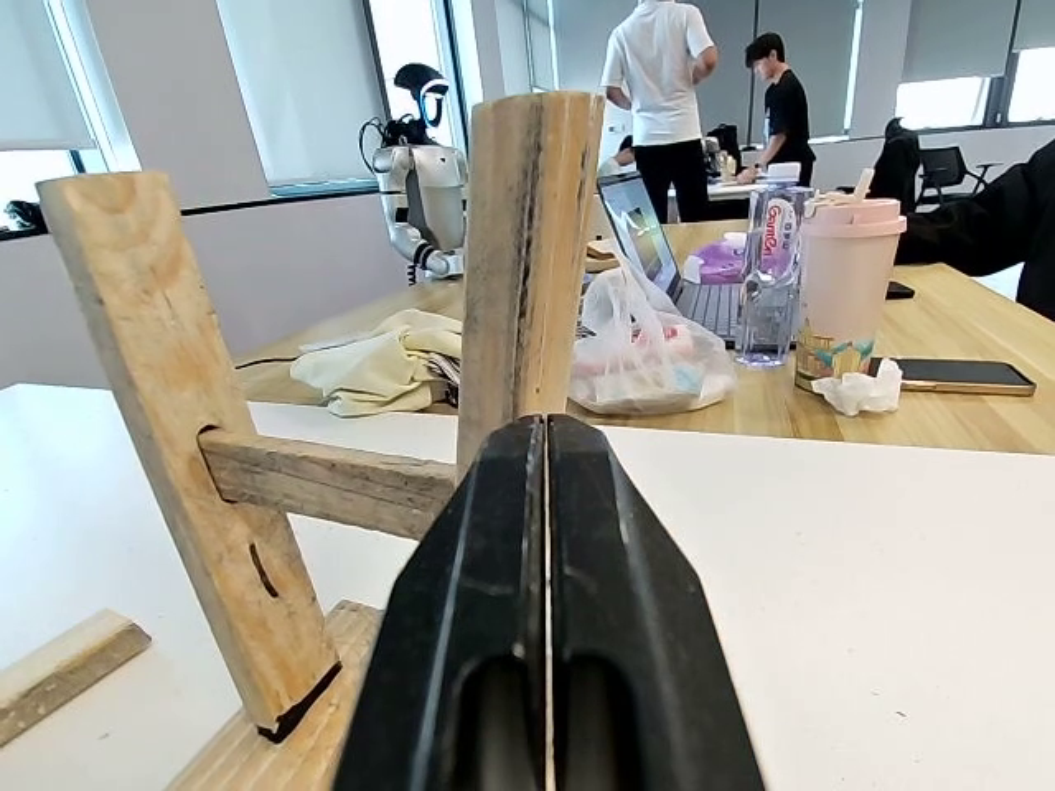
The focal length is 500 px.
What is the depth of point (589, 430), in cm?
9.3
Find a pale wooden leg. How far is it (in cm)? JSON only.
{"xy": [536, 140], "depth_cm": 10.8}
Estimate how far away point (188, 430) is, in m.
0.18
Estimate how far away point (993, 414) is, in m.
0.44
